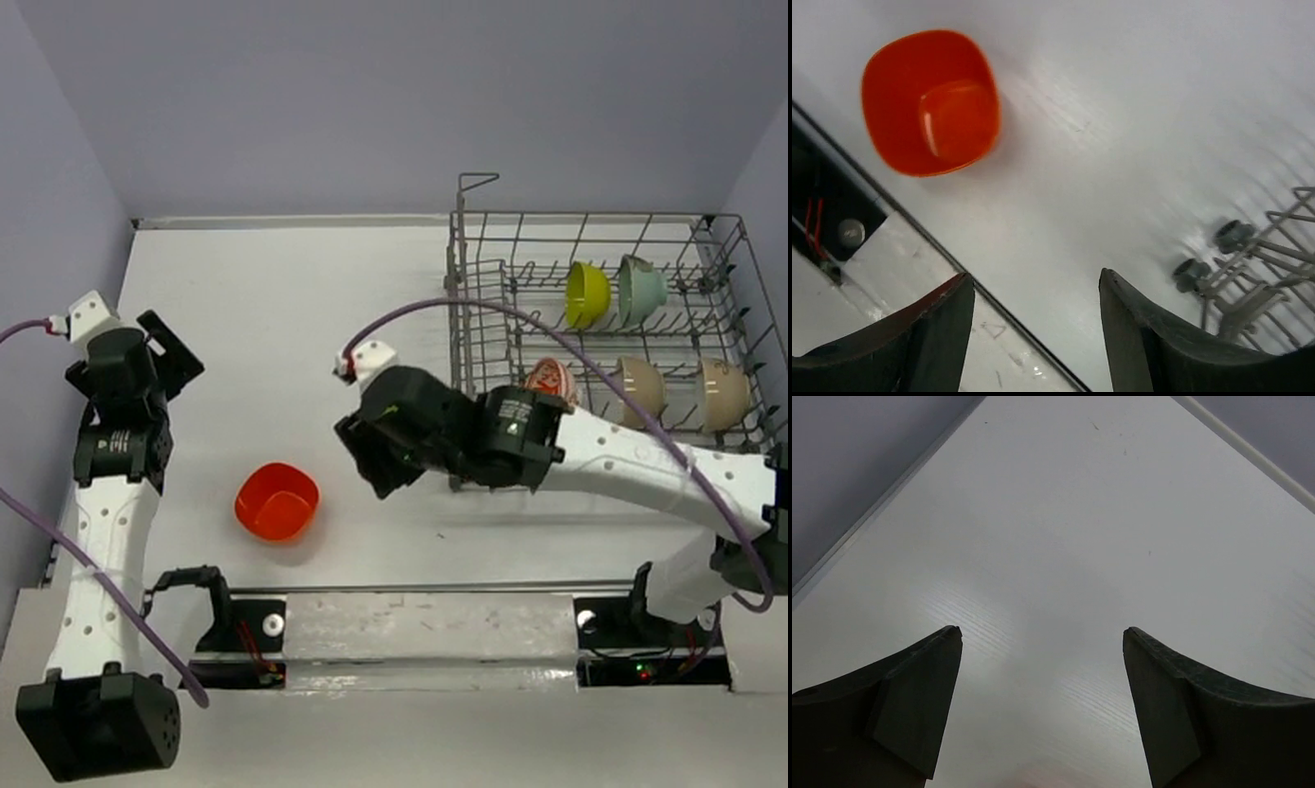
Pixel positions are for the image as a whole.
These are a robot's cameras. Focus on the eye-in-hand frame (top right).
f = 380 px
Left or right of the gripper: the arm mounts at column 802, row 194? From what I can see, left.
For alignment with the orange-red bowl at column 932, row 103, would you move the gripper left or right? Easy: left.
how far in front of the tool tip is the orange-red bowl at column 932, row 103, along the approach The orange-red bowl at column 932, row 103: 0.247 m.
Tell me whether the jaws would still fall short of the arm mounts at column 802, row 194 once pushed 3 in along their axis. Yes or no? yes
